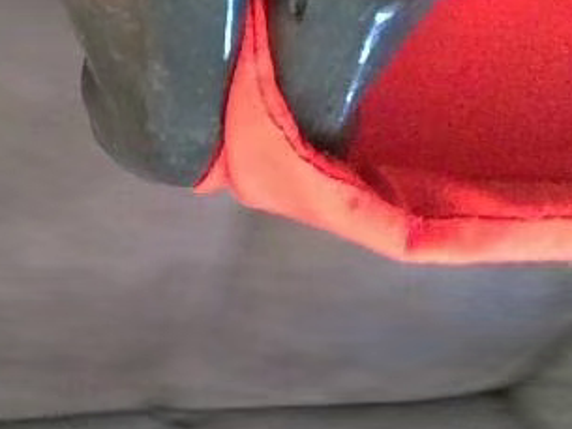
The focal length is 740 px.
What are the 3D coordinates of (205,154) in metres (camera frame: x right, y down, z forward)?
(-0.008, -0.006, 0.073)

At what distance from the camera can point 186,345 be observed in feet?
2.521

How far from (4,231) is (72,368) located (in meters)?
0.248

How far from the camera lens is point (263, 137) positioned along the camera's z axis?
0.224ft

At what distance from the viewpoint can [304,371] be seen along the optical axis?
0.828m

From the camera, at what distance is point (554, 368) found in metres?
0.966

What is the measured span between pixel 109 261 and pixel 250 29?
0.556m

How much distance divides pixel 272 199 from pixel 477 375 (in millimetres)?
918

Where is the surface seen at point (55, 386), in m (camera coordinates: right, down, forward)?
(-0.245, 0.183, 0.764)

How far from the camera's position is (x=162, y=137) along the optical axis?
7.0 centimetres

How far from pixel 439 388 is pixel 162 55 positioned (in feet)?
3.084

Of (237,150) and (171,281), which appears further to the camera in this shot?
(171,281)

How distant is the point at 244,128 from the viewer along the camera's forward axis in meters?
0.069

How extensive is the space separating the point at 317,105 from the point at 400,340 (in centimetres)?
76.0

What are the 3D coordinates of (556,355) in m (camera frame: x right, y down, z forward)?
(0.335, 0.176, 0.958)

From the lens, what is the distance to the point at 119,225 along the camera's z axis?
1.865 ft

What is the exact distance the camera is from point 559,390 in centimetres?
97.0

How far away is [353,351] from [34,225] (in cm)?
39.3

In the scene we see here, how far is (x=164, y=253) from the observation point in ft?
2.017
